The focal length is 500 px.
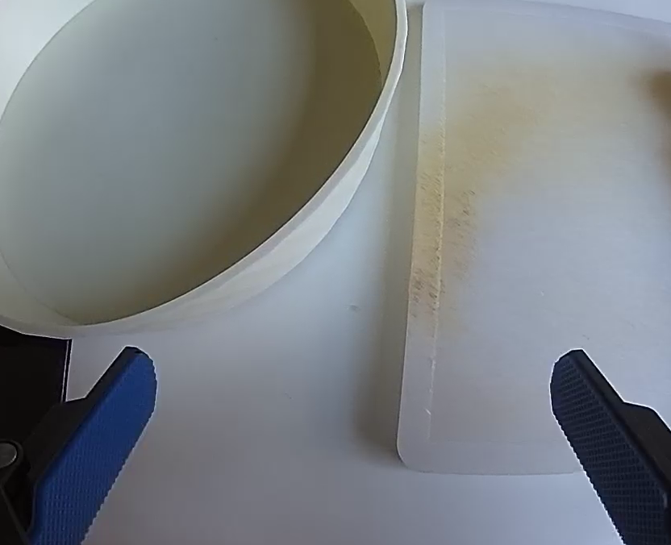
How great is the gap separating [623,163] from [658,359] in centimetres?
10.6

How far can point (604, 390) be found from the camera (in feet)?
0.288

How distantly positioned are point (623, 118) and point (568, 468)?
18.9 centimetres

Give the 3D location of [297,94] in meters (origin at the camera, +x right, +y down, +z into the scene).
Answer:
(-0.020, -0.094, 0.249)

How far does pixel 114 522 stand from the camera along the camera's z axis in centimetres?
22.4

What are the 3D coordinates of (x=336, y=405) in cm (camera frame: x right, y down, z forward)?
(0.0, 6.3, 22.6)

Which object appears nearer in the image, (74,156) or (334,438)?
(334,438)

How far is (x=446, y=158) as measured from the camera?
242 mm

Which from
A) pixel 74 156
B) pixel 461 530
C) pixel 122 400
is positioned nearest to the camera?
pixel 122 400

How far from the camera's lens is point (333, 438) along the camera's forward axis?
8.76 inches

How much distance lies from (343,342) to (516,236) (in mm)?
97

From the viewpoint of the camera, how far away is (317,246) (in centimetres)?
24.6

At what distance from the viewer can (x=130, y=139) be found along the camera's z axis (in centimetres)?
25.4

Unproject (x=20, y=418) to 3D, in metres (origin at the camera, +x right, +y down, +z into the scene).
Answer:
(-0.189, 0.093, 0.246)

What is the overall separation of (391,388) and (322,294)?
0.183 ft

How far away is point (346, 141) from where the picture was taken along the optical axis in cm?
23.8

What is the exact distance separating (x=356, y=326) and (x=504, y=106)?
0.142 metres

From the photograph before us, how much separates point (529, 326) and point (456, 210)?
0.066m

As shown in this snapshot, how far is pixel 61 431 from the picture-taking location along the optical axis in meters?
0.077

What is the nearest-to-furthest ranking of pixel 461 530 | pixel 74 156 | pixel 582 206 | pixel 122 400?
1. pixel 122 400
2. pixel 461 530
3. pixel 582 206
4. pixel 74 156

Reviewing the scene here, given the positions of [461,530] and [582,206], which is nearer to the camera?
[461,530]

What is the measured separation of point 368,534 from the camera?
0.208 metres

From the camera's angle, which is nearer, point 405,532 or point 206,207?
point 405,532
